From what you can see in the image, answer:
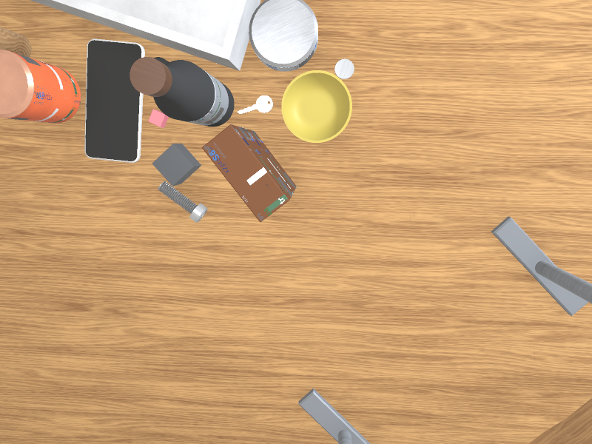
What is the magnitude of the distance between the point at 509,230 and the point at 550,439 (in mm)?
268

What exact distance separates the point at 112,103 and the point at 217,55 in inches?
6.95

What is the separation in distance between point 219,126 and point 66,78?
199 millimetres

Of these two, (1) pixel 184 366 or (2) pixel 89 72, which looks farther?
(1) pixel 184 366

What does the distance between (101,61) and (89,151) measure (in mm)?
119

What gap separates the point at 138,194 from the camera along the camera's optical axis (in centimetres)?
62.3

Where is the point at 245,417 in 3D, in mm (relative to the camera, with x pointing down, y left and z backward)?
(290, 75, -670)

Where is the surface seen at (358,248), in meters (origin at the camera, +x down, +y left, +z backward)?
(0.036, -0.086, -0.621)

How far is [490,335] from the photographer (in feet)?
2.076

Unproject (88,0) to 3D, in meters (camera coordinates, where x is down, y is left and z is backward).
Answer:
(-0.286, 0.268, -0.583)

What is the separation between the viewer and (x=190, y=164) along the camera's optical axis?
1.886 feet

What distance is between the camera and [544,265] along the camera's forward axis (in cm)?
58.5

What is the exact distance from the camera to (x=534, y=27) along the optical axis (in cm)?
56.7

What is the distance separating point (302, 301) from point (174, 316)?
0.609 feet

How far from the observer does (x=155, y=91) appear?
0.373 meters

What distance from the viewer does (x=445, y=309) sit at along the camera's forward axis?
630 mm

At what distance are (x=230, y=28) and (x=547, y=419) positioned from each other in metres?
0.678

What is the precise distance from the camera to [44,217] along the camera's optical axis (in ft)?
2.083

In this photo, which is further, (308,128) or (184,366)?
(184,366)

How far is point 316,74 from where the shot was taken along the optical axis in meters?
0.566
